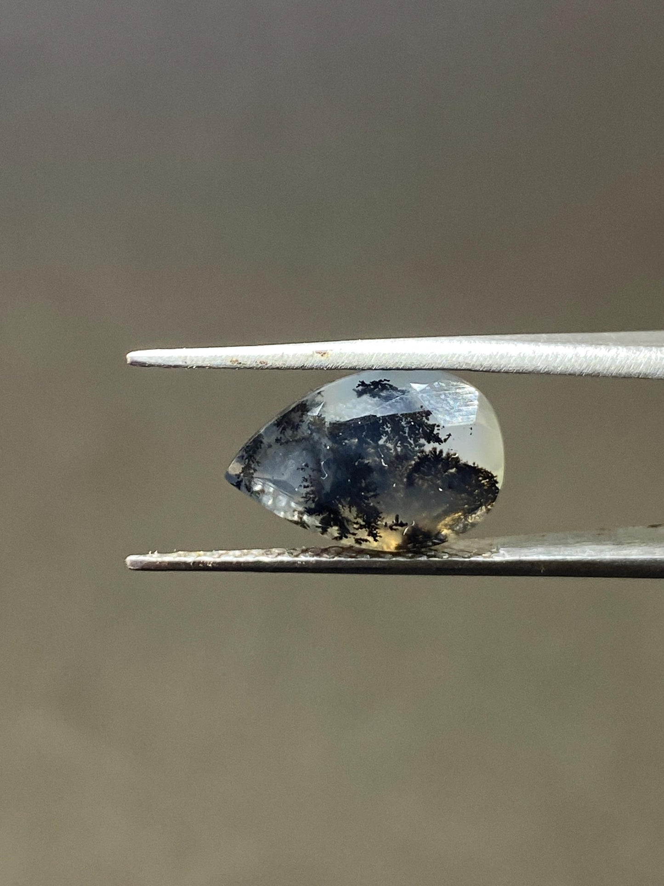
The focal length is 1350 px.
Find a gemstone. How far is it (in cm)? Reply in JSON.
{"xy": [380, 461], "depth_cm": 5.8}
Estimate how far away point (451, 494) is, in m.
0.059
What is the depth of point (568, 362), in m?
0.052
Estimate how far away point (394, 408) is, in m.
0.058
